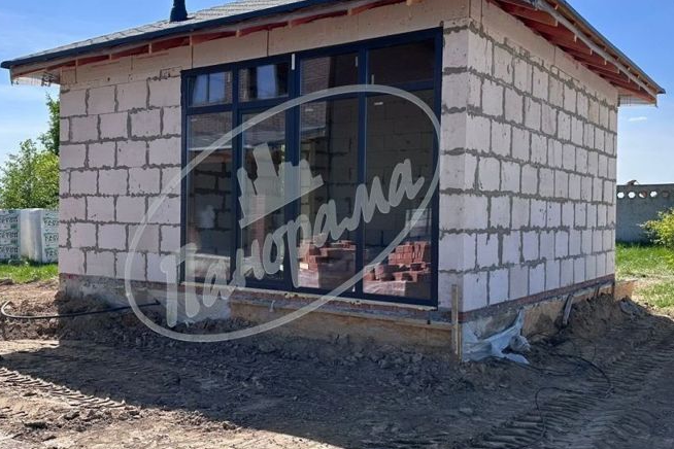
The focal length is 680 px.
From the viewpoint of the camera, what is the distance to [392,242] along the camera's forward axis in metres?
7.01

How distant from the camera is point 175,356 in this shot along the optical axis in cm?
697

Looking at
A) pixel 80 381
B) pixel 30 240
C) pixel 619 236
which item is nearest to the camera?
pixel 80 381

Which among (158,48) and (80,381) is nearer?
(80,381)

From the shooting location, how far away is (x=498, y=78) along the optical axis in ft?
22.6

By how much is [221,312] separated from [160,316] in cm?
93

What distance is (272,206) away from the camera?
24.0 ft

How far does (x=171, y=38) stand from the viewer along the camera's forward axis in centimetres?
741

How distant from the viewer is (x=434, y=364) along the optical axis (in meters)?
6.26

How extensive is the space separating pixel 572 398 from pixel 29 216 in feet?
47.2

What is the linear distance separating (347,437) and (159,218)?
168 inches

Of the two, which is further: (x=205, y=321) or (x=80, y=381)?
(x=205, y=321)

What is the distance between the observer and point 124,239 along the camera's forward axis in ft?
27.6

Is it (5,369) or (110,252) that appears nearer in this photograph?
(5,369)

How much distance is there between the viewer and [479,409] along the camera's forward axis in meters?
5.48

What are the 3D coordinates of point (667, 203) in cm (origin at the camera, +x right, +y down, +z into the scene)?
(1010, -66, 2184)

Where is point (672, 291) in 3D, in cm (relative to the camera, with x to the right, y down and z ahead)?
(601, 121, 1284)

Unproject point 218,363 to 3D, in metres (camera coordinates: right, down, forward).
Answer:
(-1.17, 1.37, 6.70)

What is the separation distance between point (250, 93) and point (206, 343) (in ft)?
9.10

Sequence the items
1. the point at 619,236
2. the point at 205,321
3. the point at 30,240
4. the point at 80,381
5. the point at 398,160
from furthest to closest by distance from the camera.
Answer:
the point at 619,236 > the point at 30,240 > the point at 398,160 > the point at 205,321 > the point at 80,381

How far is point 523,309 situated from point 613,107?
4.80 meters

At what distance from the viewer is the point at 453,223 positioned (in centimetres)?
630

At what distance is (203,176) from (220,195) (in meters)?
0.32
